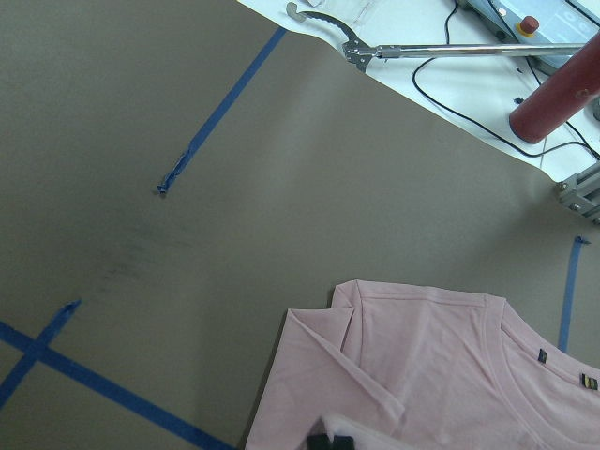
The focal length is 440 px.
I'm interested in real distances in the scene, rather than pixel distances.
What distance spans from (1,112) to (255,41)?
255 millimetres

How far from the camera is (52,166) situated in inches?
14.16

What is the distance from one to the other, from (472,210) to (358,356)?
207 mm

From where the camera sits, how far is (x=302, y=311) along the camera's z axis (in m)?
0.364

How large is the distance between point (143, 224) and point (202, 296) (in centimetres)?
7.8

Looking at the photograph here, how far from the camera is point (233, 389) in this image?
32.6cm

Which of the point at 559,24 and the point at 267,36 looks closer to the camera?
the point at 267,36

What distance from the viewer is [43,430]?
284 mm

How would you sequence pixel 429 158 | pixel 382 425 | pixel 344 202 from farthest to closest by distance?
pixel 429 158 > pixel 344 202 > pixel 382 425

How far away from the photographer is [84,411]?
29.5cm

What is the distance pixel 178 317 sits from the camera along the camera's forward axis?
337 millimetres

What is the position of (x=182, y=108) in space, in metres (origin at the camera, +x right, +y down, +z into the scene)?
(-0.113, -0.114, 0.417)

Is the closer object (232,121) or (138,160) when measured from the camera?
(138,160)

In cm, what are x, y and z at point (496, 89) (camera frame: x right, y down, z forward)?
(32.0, -22.6, 71.3)

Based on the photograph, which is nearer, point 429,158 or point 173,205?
point 173,205

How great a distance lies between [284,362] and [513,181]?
332mm

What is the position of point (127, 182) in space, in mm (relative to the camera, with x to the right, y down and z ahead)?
(-147, -38, 371)

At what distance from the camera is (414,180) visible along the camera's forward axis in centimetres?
45.5

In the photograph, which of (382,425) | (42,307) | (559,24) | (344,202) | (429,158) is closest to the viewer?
(42,307)

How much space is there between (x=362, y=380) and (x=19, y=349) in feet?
0.829

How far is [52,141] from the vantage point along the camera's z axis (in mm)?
369

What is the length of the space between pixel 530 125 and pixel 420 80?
17.9 cm

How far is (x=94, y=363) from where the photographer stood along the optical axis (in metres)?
0.309
